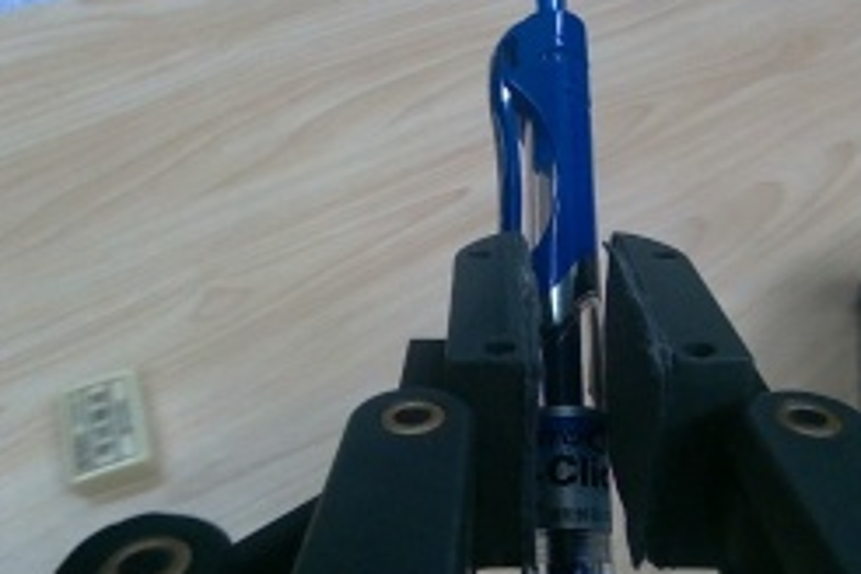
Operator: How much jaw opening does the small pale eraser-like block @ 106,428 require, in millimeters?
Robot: 25 mm
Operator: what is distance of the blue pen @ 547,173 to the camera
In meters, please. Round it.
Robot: 0.12 m
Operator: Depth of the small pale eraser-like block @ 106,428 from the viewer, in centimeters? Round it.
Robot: 22 cm
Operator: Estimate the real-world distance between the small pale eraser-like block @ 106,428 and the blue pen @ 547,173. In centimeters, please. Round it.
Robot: 17 cm
